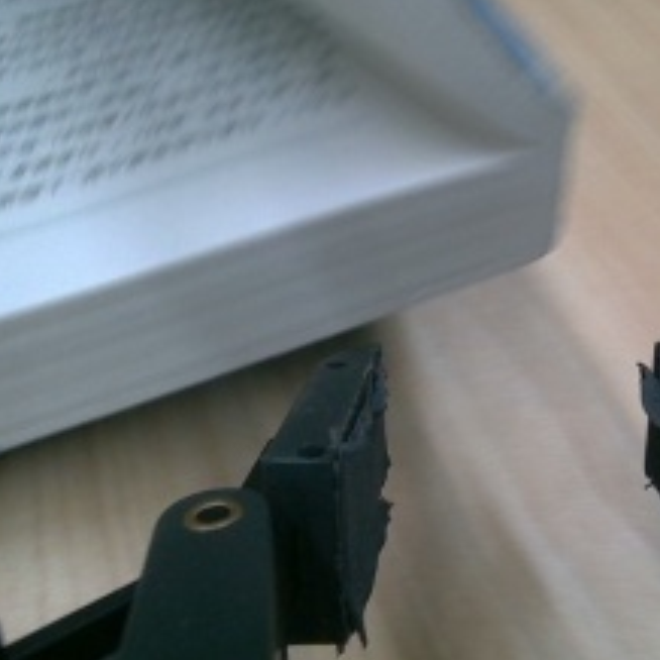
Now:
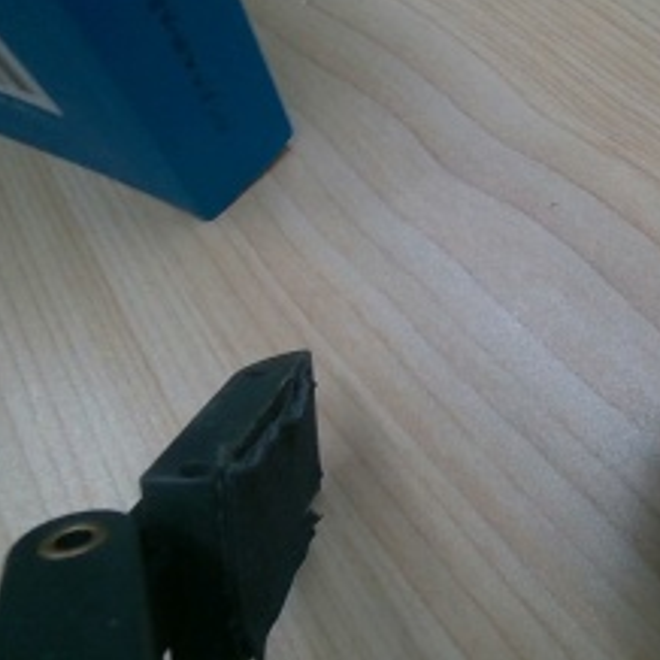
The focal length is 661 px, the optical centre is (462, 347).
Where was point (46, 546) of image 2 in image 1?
on the gripper
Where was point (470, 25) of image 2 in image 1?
[631, 308]
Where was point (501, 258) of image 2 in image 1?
[642, 615]
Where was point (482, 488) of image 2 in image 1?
out of view
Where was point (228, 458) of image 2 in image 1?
on the gripper
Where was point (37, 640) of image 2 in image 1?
on the gripper
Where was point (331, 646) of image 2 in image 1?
out of view
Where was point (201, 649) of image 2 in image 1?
on the gripper
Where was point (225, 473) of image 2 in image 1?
on the gripper
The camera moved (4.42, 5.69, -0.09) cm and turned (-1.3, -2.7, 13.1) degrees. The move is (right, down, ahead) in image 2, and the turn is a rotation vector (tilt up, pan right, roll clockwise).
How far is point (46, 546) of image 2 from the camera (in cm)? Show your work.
Match in image 1: it moves with the camera, so can't triangulate
Estimated depth ≈ 5.9 cm
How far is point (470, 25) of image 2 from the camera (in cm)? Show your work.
Match in image 1: (631, 308)
Lens distortion: small
Corrected for the turn = (631, 308) rotated by (1.3, 2.7, -13.1) degrees = (650, 251)
Shift in y = 251 - 25 = 226 px
Pixels from centre = 251 - 347 = -96 px
Depth = (focal length * move down - pixels from centre * move ahead) / shift = (661 * 5.69 - (-96) * (-0.09)) / 226 = (3761.09 - 8.64) / 226 = 3752.45 / 226 = 16.6 cm
